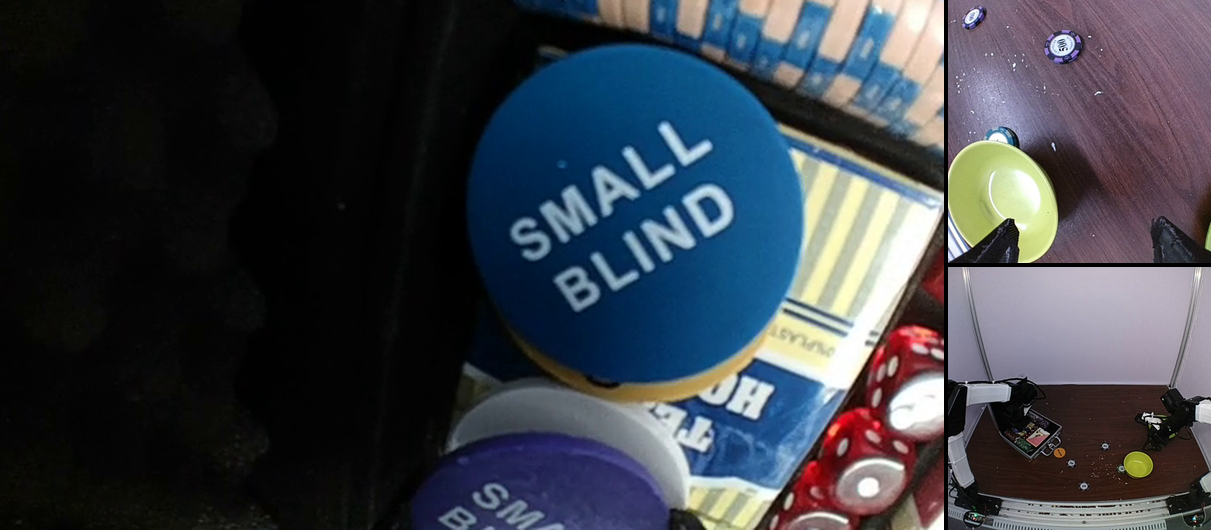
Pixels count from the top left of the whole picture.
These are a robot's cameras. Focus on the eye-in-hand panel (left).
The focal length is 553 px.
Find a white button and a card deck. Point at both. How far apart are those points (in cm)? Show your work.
White button: pixel (568, 411), depth ~ 9.1 cm
Card deck: pixel (856, 271), depth ~ 7.2 cm
Gap in the image plane ~ 4.8 cm
Depth gap = 9.1 - 7.2 = 1.9 cm
Distance = sqrt(gap in the image plane**2 + depth gap**2) = sqrt(4.8**2 + 1.9**2) = 5.2 cm
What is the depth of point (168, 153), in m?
0.06
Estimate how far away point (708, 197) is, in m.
0.07
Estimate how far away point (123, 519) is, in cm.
6.5
